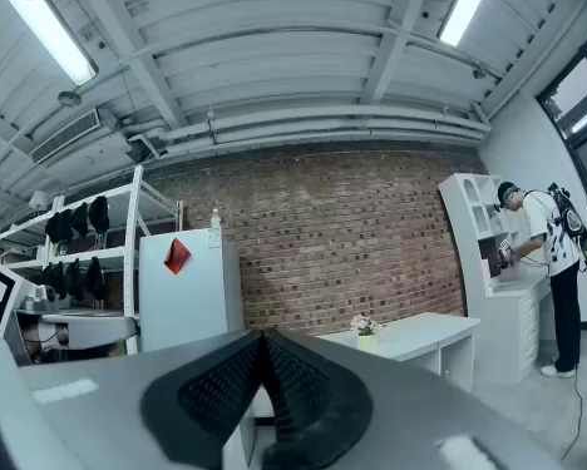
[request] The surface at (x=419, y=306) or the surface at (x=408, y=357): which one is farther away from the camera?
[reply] surface at (x=419, y=306)
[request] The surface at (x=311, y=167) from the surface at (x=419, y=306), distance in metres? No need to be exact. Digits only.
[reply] 1.6
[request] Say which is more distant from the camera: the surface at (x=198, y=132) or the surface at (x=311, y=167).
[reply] surface at (x=311, y=167)
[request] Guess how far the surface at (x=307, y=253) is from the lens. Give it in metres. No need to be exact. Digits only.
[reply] 1.6
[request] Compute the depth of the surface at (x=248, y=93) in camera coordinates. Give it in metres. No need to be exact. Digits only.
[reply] 1.5
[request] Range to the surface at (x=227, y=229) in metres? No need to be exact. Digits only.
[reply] 1.6
